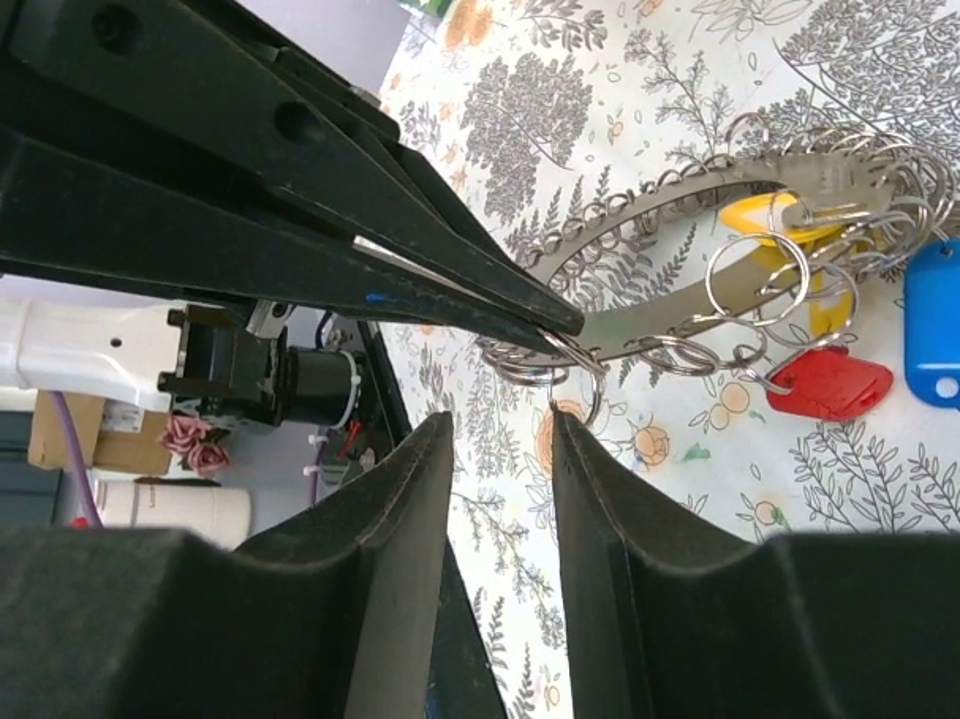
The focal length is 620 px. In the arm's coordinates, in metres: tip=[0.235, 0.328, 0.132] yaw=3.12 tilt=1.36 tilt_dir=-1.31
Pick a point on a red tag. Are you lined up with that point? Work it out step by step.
Red tag: pixel (834, 386)
Where the gripper would land, going straight down: (778, 470)
Offset right in the image ≈ 0.032 m
Offset up in the image ≈ 0.020 m
Image right, in the arm's axes = (cos(yaw), sin(yaw)) = (cos(3.12), sin(3.12)) = (-1.000, 0.022)
Image up, in the arm's axes = (-sin(yaw), cos(yaw)) = (-0.022, -1.000)
Move = offset right · image right + offset up · image up = 0.032 · (-1.000, 0.022) + 0.020 · (-0.022, -1.000) = (-0.032, -0.019) m
Goal = tip + move = (0.235, 0.328) + (-0.032, -0.019) = (0.203, 0.309) m
Length of the move = √((-0.032)² + (-0.019)²) = 0.037 m
Lined up (within 0.02 m)? 0.037 ≥ 0.02, so no
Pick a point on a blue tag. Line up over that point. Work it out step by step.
Blue tag: pixel (951, 275)
Where the gripper would land, going straight down: (778, 470)
Offset right in the image ≈ 0.067 m
Offset up in the image ≈ 0.045 m
Image right, in the arm's axes = (cos(yaw), sin(yaw)) = (cos(3.12), sin(3.12)) = (-1.000, 0.022)
Image up, in the arm's axes = (-sin(yaw), cos(yaw)) = (-0.022, -1.000)
Move = offset right · image right + offset up · image up = 0.067 · (-1.000, 0.022) + 0.045 · (-0.022, -1.000) = (-0.068, -0.044) m
Goal = tip + move = (0.235, 0.328) + (-0.068, -0.044) = (0.167, 0.284) m
Length of the move = √((-0.068)² + (-0.044)²) = 0.081 m
Lined up before the move (within 0.02 m)? 0.081 ≥ 0.02, so no
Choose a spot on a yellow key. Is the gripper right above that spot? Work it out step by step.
Yellow key: pixel (750, 214)
Where the gripper would land, going straight down: (778, 470)
Offset right in the image ≈ 0.035 m, after correcting for the viewing angle (in raw pixels, the point is left of the landing spot)
Offset up in the image ≈ 0.066 m
Image right, in the arm's axes = (cos(yaw), sin(yaw)) = (cos(3.12), sin(3.12)) = (-1.000, 0.022)
Image up, in the arm's axes = (-sin(yaw), cos(yaw)) = (-0.022, -1.000)
Move = offset right · image right + offset up · image up = 0.035 · (-1.000, 0.022) + 0.066 · (-0.022, -1.000) = (-0.036, -0.065) m
Goal = tip + move = (0.235, 0.328) + (-0.036, -0.065) = (0.199, 0.263) m
Length of the move = √((-0.036)² + (-0.065)²) = 0.074 m
Lined up (within 0.02 m)? 0.074 ≥ 0.02, so no
